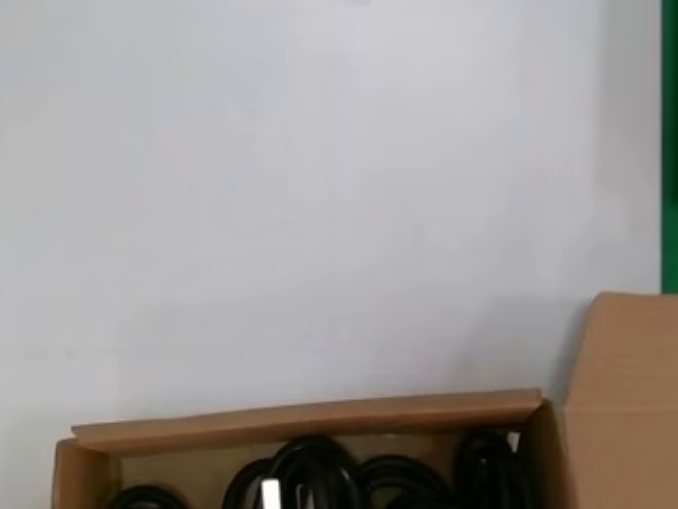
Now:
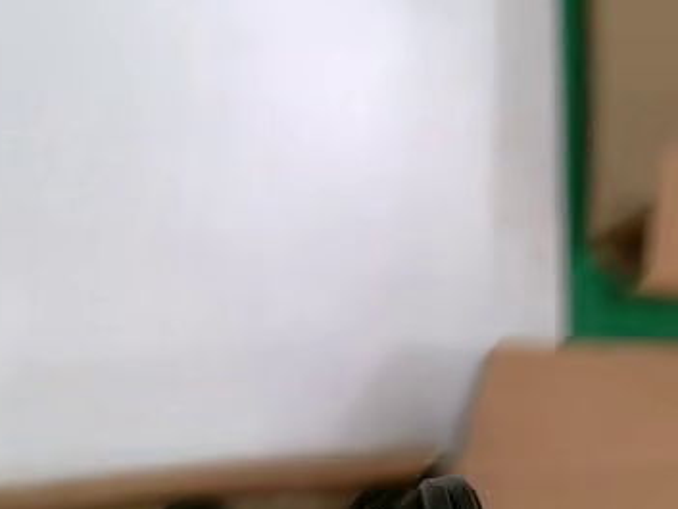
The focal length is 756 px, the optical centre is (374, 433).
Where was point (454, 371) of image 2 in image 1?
[552, 321]
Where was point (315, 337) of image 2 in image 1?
[422, 287]
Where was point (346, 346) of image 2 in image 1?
[451, 296]
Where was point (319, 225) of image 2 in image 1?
[426, 180]
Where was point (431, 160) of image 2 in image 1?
[533, 116]
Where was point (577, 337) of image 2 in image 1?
[672, 291]
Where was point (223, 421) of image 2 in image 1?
[337, 365]
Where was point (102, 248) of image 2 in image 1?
[225, 202]
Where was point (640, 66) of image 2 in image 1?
out of view
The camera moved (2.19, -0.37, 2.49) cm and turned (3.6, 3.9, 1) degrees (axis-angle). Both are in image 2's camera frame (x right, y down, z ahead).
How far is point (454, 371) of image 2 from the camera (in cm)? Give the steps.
In image 1: (552, 321)
Lens distortion: small
Without the rotation = (552, 321) rotated by (-3.6, -3.9, -1) degrees = (496, 368)
Shift in x = 496 - 454 = 42 px
Pixels from centre = 496 - 374 = 122 px
Depth = (focal length × move right - pixels from centre × move ahead) / shift = (756 × 2.19 - 122 × 2.49) / 42 = (1655.64 - 303.78) / 42 = 1351.86 / 42 = 32.2 cm
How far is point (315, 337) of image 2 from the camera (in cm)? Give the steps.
In image 1: (422, 287)
Lens distortion: small
Without the rotation = (422, 287) rotated by (-3.6, -3.9, -1) degrees = (368, 336)
Shift in x = 368 - 315 = 53 px
Pixels from centre = 368 - 374 = -6 px
Depth = (focal length × move right - pixels from centre × move ahead) / shift = (756 × 2.19 - (-6) × 2.49) / 53 = (1655.64 - (-14.94)) / 53 = 1670.58 / 53 = 31.5 cm
